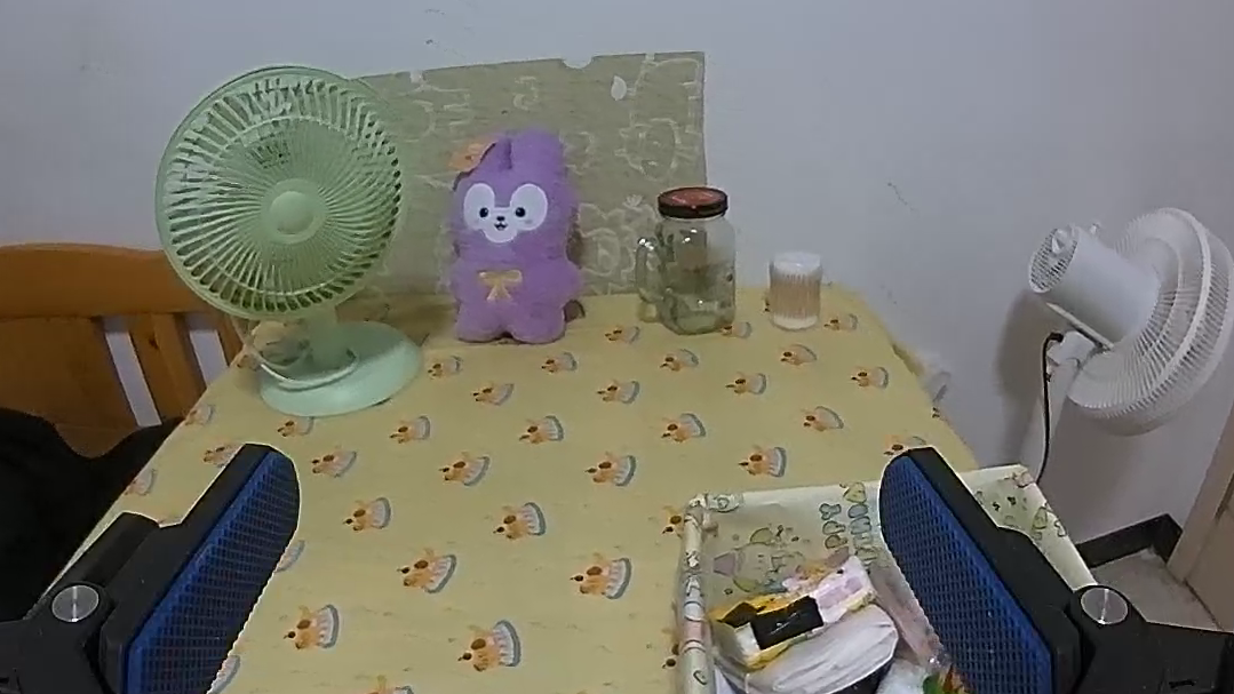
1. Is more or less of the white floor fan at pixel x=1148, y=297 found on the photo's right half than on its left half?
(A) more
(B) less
A
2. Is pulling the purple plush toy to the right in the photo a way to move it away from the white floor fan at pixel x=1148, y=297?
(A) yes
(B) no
B
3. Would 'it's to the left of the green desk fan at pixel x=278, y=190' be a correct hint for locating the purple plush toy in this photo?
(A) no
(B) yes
A
